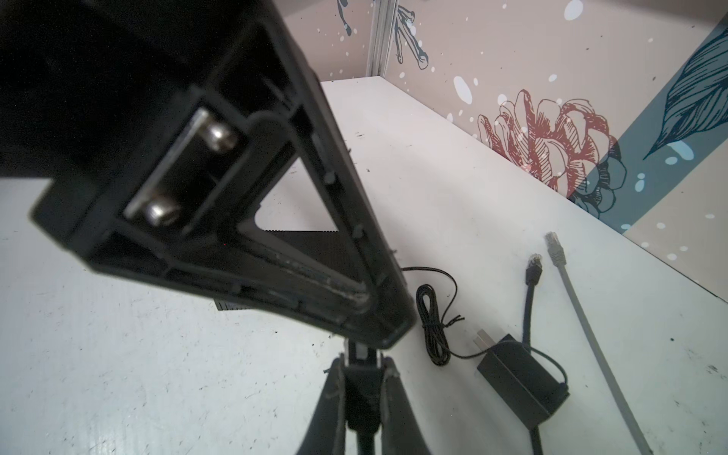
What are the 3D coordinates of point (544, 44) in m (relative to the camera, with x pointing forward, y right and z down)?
(0.416, 0.296, -0.272)

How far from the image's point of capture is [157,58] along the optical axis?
0.044 meters

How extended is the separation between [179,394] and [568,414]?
298mm

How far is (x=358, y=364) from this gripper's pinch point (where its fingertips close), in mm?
13

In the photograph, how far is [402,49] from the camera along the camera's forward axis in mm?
647

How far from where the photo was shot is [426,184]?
0.386m

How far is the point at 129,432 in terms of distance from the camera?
0.164 m

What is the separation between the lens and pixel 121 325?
0.674 ft

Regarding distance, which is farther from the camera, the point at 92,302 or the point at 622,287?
the point at 622,287

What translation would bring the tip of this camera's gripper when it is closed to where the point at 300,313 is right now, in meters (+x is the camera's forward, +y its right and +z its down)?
(-0.023, -0.016, -0.027)

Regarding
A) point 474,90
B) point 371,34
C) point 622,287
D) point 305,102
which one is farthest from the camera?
point 371,34

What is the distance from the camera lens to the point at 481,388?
20.9 cm

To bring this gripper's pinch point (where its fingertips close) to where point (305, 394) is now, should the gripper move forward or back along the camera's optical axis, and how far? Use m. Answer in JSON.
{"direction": "forward", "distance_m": 0.096}

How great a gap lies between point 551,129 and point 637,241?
0.206 m

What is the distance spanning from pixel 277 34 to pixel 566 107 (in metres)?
0.527

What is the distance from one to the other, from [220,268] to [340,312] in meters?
0.033

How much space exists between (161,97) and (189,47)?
1.1 cm

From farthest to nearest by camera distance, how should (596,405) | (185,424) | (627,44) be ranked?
(627,44) > (596,405) > (185,424)

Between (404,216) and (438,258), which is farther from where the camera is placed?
(404,216)

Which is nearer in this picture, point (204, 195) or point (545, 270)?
point (204, 195)

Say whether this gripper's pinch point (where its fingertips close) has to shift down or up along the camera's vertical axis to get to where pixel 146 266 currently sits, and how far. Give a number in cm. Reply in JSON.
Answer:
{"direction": "up", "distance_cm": 4.1}

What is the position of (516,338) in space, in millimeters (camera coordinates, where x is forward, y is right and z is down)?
(242, 146, 102)

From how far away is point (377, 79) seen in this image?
0.660 meters

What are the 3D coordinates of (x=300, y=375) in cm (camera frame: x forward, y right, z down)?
(19.8, -4.8, 11.0)

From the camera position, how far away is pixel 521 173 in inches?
17.36

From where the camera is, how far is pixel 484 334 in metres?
0.240

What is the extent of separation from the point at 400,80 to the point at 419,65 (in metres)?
0.070
